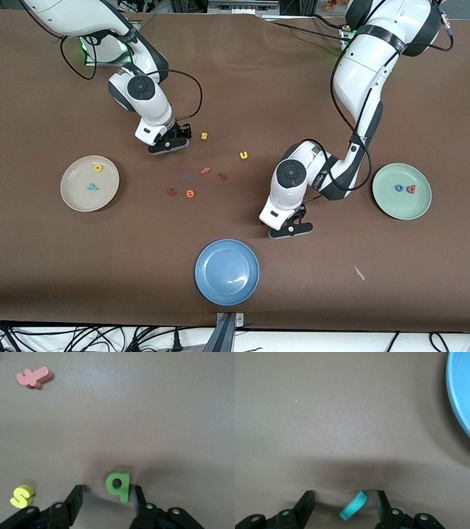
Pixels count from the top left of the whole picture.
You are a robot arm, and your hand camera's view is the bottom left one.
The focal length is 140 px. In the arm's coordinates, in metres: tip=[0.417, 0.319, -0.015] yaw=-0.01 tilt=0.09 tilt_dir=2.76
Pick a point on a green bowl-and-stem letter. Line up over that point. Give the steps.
Green bowl-and-stem letter: at (118, 485)
Spot straight below the gripper: (108, 493)
Error right in the picture: about 0.011 m
Error up in the picture: about 0.012 m
Picture right, in the arm's axes = (cos(yaw), sin(yaw)) = (cos(-0.01), sin(-0.01)) = (1.000, -0.010)
Picture up, in the arm's axes = (-sin(yaw), cos(yaw)) = (0.010, 1.000)
Move = error right * picture right + error up * picture up = 0.011 * (1.000, -0.010) + 0.012 * (0.010, 1.000) = (0.011, 0.012) m
New position = tip + move = (0.417, 0.319) + (0.011, 0.012) = (0.428, 0.331) m
Distance to move = sqrt(0.011^2 + 0.012^2) = 0.016 m
Already lined up (within 0.02 m)? 0.016 < 0.02, so yes
